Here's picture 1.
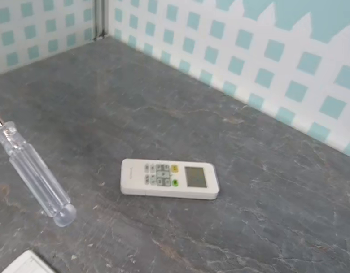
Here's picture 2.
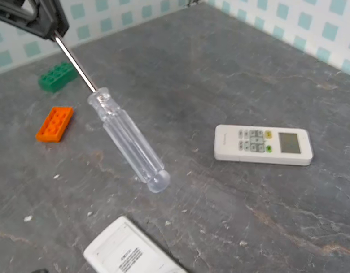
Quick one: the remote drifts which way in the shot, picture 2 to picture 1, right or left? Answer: Left.
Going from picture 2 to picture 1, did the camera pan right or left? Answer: Right.
